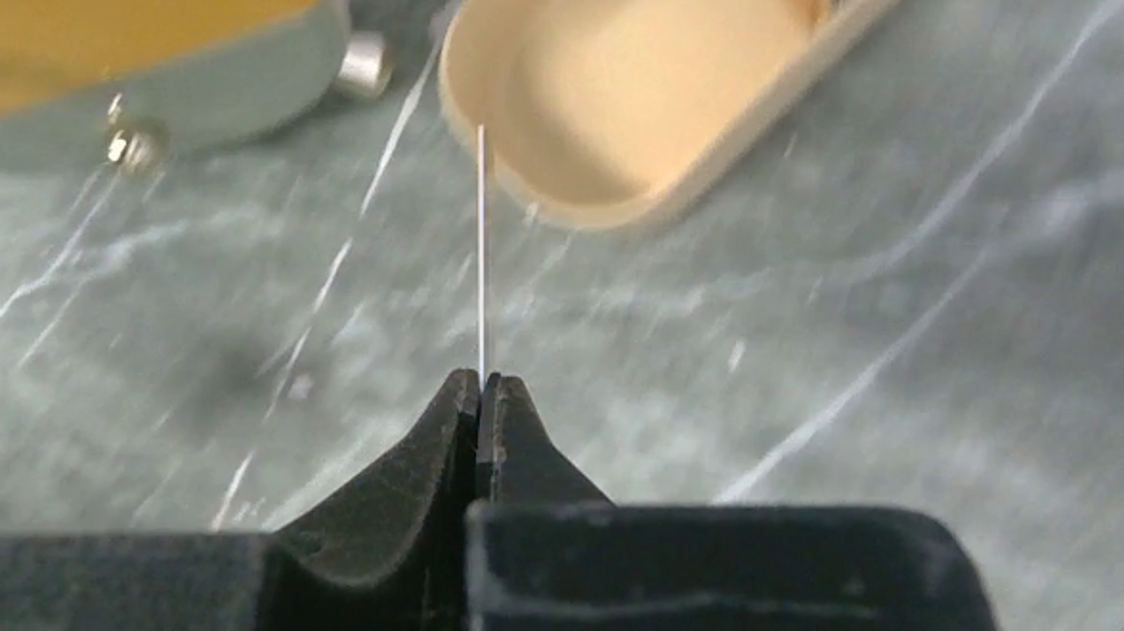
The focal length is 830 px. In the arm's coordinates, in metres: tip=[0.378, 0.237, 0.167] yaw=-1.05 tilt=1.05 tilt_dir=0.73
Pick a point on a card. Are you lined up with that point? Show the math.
Card: at (484, 253)
Where the gripper would land if it went straight down: (657, 398)
Gap right in the picture ≈ -0.065 m
Gap up in the picture ≈ 0.056 m
Picture right, in the arm's axes = (cos(yaw), sin(yaw)) = (cos(-1.05), sin(-1.05)) = (0.498, -0.867)
Picture up, in the arm's axes = (-sin(yaw), cos(yaw)) = (0.867, 0.498)
Move = gap right × picture right + gap up × picture up = -0.065 × (0.498, -0.867) + 0.056 × (0.867, 0.498) = (0.016, 0.084) m
New position = tip + move = (0.378, 0.237) + (0.016, 0.084) = (0.394, 0.321) m
Distance to move = √(0.016² + 0.084²) = 0.086 m
Lined up (within 0.02 m)? 0.086 ≥ 0.02, so no
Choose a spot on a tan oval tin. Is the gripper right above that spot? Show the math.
Tan oval tin: at (631, 43)
Where the gripper would land if it went straight down: (657, 398)
Gap right in the picture ≈ -0.004 m
Gap up in the picture ≈ 0.130 m
Picture right, in the arm's axes = (cos(yaw), sin(yaw)) = (cos(-1.05), sin(-1.05)) = (0.498, -0.867)
Picture up, in the arm's axes = (-sin(yaw), cos(yaw)) = (0.867, 0.498)
Move = gap right × picture right + gap up × picture up = -0.004 × (0.498, -0.867) + 0.130 × (0.867, 0.498) = (0.111, 0.068) m
New position = tip + move = (0.378, 0.237) + (0.111, 0.068) = (0.489, 0.305) m
Distance to move = √(0.111² + 0.068²) = 0.130 m
Lined up (within 0.02 m)? 0.130 ≥ 0.02, so no
